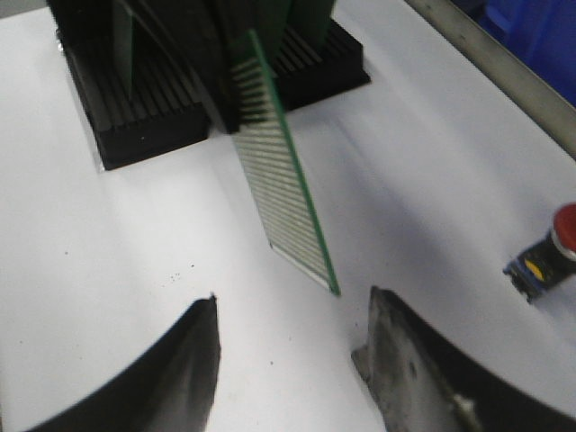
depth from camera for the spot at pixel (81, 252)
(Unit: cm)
33.7cm.
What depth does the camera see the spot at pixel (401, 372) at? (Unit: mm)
88mm.
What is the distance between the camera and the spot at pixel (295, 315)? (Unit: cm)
31.8cm.
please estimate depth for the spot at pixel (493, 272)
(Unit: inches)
13.5in.
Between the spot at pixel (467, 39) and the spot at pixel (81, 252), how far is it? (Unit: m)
0.419m.
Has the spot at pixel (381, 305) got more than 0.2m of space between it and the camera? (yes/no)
No.
